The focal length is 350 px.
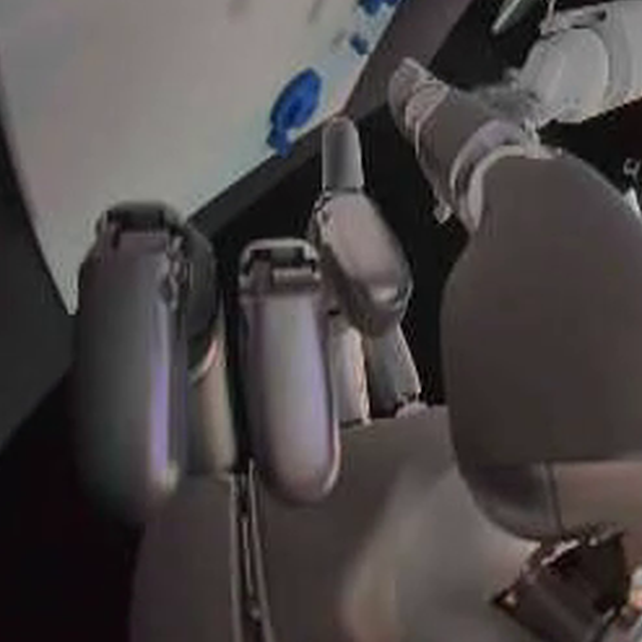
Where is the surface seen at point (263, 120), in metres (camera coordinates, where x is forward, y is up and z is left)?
(0.308, 0.145, 0.060)

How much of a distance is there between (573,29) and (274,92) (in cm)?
30.8

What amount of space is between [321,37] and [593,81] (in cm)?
27.5

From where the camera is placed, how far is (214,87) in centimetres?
21.4

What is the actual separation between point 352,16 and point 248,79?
12.2cm

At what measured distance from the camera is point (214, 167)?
30.0 centimetres

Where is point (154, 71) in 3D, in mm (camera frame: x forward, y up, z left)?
(163, 99, 97)

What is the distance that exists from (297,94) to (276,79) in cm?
3.1

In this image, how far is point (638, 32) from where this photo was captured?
20.4cm

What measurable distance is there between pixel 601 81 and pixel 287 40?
0.310m

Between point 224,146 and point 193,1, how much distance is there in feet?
0.465

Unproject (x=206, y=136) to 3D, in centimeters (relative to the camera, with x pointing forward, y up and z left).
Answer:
(25.2, 10.7, 9.3)

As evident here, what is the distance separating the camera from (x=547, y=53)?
23.5 centimetres

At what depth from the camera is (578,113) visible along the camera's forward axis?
24.6 cm

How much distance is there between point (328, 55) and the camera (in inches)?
11.99

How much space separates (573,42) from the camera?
0.225m

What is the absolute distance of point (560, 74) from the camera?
23.2cm

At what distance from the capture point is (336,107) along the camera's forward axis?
0.444 m
